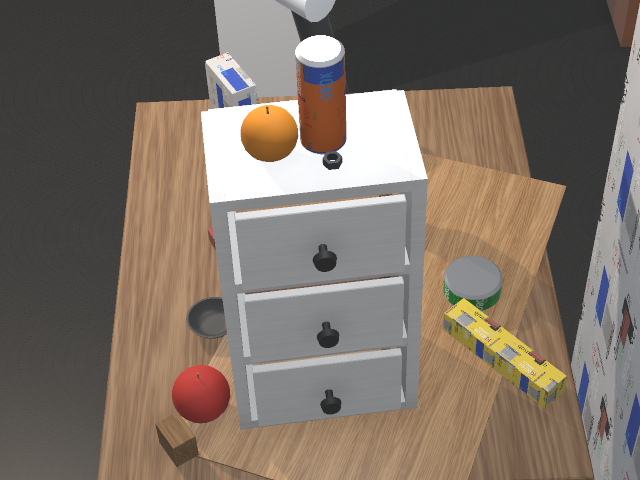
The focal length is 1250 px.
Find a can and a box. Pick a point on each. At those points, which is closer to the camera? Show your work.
Can: pixel (321, 93), depth ≈ 135.2 cm
Box: pixel (504, 353), depth ≈ 172.0 cm
Depths: 135.2 < 172.0
Closer: can
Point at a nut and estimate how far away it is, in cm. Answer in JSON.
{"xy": [332, 156], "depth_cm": 141.3}
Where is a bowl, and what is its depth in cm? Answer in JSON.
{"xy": [207, 318], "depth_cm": 182.4}
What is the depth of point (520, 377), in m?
1.707
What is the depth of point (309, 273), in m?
1.463
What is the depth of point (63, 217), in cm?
326.4
